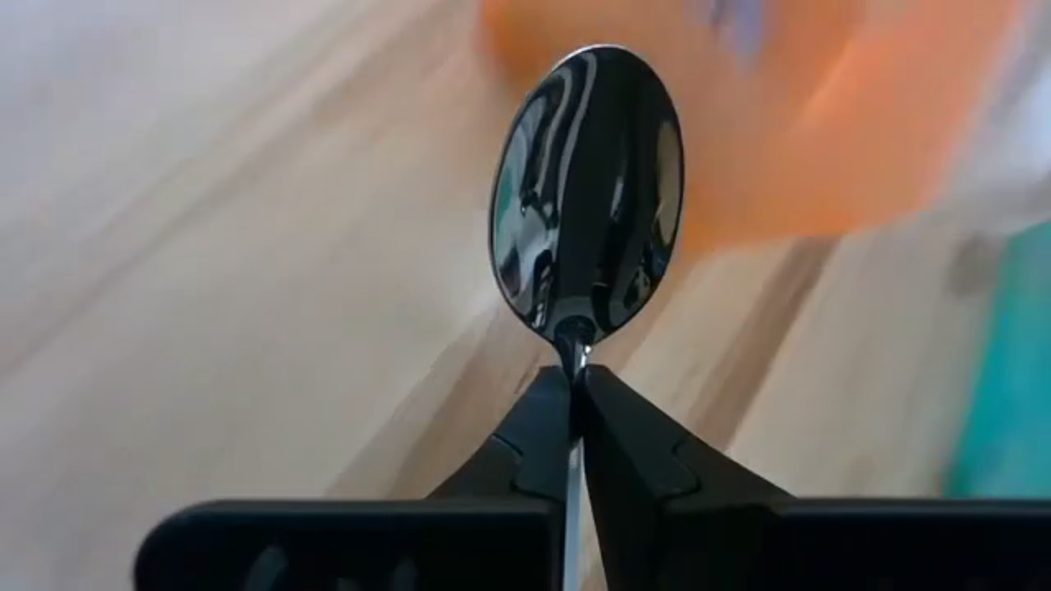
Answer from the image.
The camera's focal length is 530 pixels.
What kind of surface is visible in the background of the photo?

The background shows a light wooden surface with darker streaks of grain.

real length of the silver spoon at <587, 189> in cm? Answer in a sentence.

End to end, the silver spoon at <587, 189> spans about 6.0 cm.

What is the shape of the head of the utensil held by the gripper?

A rounded oval

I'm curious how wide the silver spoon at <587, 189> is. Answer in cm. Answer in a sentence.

Edge to edge, the silver spoon at <587, 189> spans 3.9 cm.

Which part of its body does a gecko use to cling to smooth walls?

A gecko uses the specialised pads on its toes to cling to smooth walls.

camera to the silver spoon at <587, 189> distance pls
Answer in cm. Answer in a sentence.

Along the camera's viewing axis, the silver spoon at <587, 189> is 10.6 cm out.

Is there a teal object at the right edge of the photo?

Yes, a blurry teal object is visible at the right edge.

